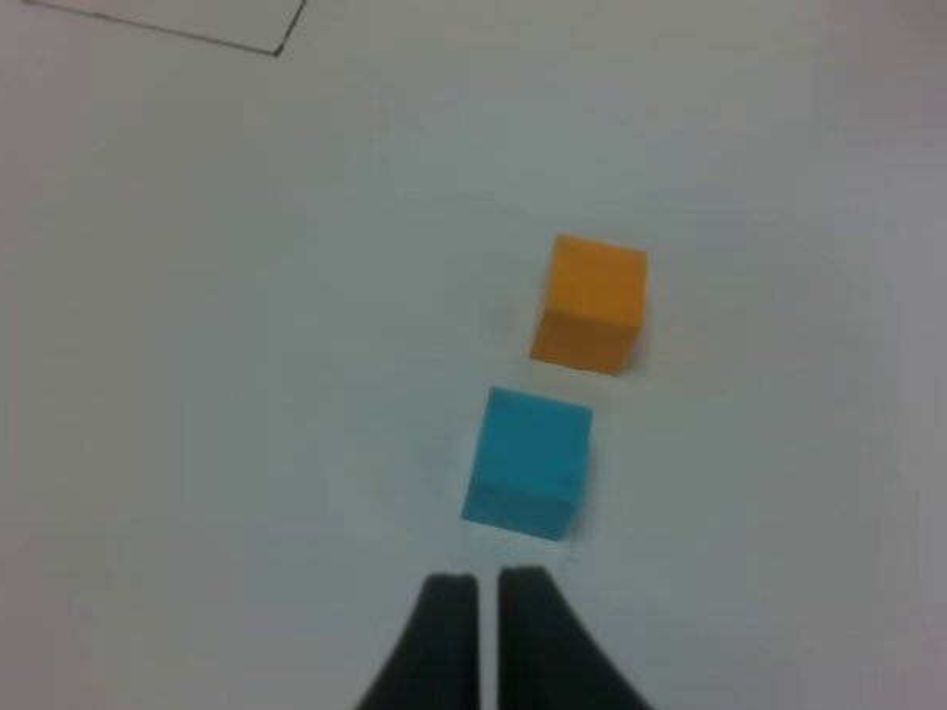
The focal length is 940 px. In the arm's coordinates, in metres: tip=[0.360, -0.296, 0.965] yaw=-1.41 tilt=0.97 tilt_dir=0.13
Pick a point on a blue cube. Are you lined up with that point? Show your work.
Blue cube: at (530, 462)
Spot straight below the gripper: below the picture
Offset right in the picture ≈ 0.036 m
Offset up in the picture ≈ 0.125 m
Picture right, in the arm's axes = (cos(yaw), sin(yaw)) = (cos(-1.41), sin(-1.41)) = (0.160, -0.987)
Picture up, in the arm's axes = (-sin(yaw), cos(yaw)) = (0.987, 0.160)
Move = offset right · picture right + offset up · picture up = 0.036 · (0.160, -0.987) + 0.125 · (0.987, 0.160) = (0.129, -0.016) m
Target = tip + move = (0.360, -0.296) + (0.129, -0.016) = (0.489, -0.312) m
Distance to move = √(0.129² + (-0.016)²) = 0.130 m
Lined up (within 0.02 m)? 0.130 ≥ 0.02, so no
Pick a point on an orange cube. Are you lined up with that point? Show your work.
Orange cube: at (592, 303)
Spot straight below the gripper: below the picture
Offset right in the picture ≈ 0.066 m
Offset up in the picture ≈ 0.196 m
Picture right, in the arm's axes = (cos(yaw), sin(yaw)) = (cos(-1.41), sin(-1.41)) = (0.160, -0.987)
Picture up, in the arm's axes = (-sin(yaw), cos(yaw)) = (0.987, 0.160)
Move = offset right · picture right + offset up · picture up = 0.066 · (0.160, -0.987) + 0.196 · (0.987, 0.160) = (0.204, -0.034) m
Target = tip + move = (0.360, -0.296) + (0.204, -0.034) = (0.564, -0.330) m
Distance to move = √(0.204² + (-0.034)²) = 0.207 m
Lined up (within 0.02 m)? 0.207 ≥ 0.02, so no
